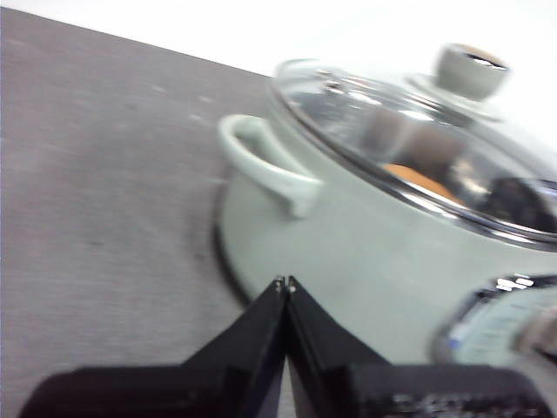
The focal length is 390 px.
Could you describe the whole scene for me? The view is tilted, looking across a dark grey speckled surface with a bright white background beyond it. Toward the right is a large pale green vessel with a clear lid, and part of another rounded, light-coloured item is at the right edge. Black gripper parts reach in from the bottom.
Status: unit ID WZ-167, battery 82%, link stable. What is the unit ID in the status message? WZ-167
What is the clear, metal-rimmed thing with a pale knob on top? It is a glass lid.
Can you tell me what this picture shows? A pale green cooking pot with a glass lid sits on a speckled grey surface, with dark gripper fingers in the foreground.
Work out how the tool tip must move in its own frame to touch the side handle seen at (265, 165). No need to be exact. To get to the side handle seen at (265, 165): 10 mm to the left, 20 mm up and 91 mm forward.
